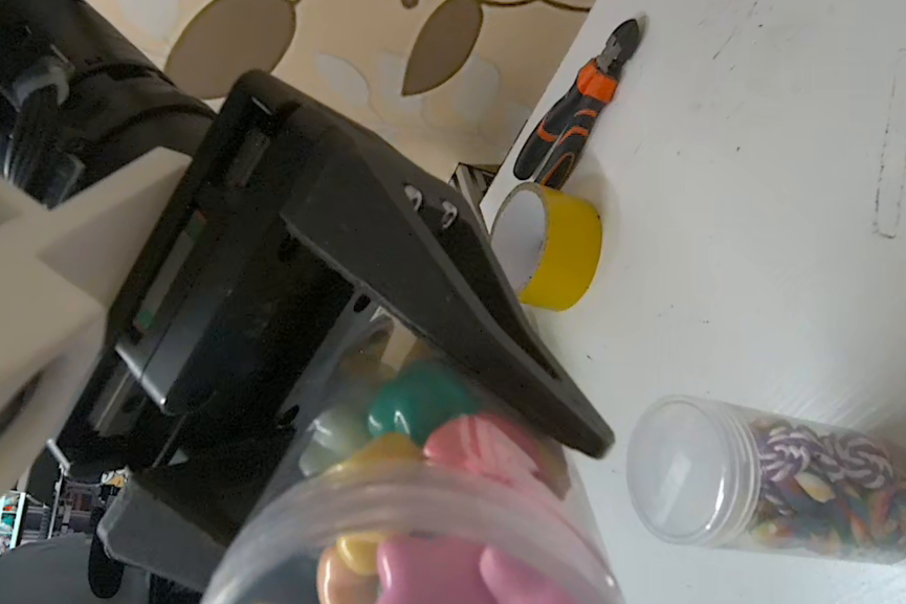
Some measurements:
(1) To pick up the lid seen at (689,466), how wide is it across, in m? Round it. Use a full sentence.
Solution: The span of the lid seen at (689,466) from edge to edge is 0.05 m.
